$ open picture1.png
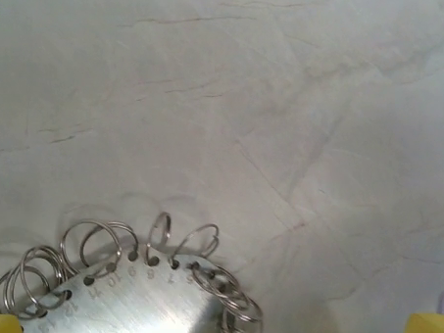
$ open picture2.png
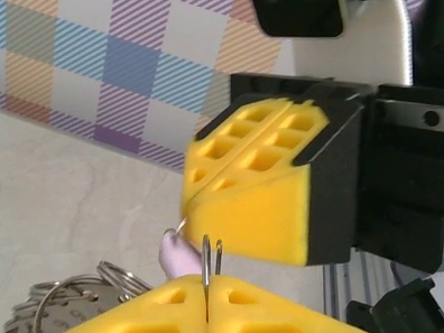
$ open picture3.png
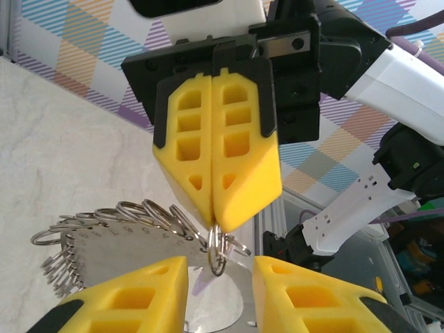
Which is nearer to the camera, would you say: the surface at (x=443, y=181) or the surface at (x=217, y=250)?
surface at (x=217, y=250)
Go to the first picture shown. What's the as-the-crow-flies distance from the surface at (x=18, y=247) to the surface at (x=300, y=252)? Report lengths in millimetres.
135
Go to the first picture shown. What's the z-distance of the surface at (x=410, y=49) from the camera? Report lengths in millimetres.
268
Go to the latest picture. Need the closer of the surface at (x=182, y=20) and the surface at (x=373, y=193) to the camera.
surface at (x=182, y=20)
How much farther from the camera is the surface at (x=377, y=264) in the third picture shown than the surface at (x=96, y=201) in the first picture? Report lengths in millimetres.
697
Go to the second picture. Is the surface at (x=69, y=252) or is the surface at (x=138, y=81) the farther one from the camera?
surface at (x=138, y=81)
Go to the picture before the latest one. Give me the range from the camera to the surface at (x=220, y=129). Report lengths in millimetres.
163
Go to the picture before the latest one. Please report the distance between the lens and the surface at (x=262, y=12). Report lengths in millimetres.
182
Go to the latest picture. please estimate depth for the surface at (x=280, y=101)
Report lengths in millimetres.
150
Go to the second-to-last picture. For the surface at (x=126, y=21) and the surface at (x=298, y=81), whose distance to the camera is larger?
surface at (x=126, y=21)
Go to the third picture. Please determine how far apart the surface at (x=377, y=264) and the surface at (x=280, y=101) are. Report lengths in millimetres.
906
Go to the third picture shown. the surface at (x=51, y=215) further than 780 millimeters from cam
no
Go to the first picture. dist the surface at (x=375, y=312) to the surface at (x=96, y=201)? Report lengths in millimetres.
176
